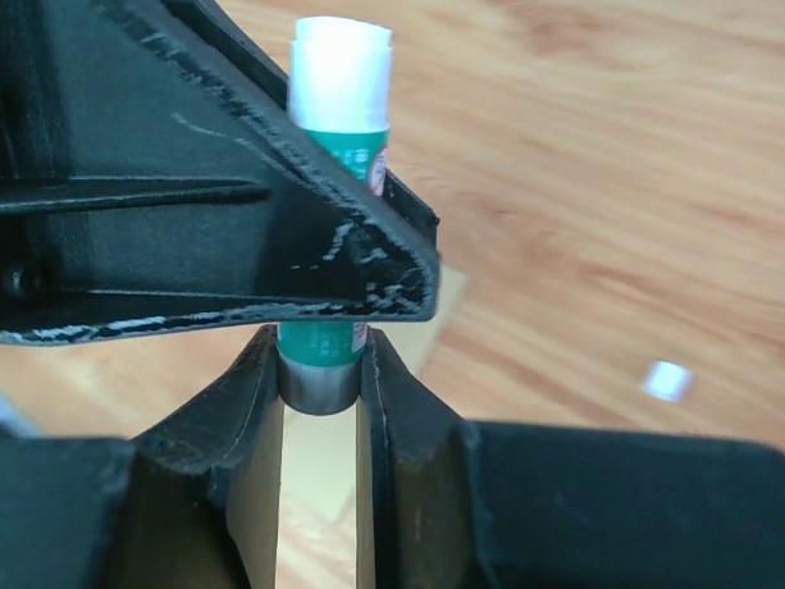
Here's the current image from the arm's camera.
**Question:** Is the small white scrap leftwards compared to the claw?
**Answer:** no

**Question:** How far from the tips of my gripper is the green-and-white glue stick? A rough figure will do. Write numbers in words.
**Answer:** eight centimetres

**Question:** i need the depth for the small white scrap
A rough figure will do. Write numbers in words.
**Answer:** thirty-seven centimetres

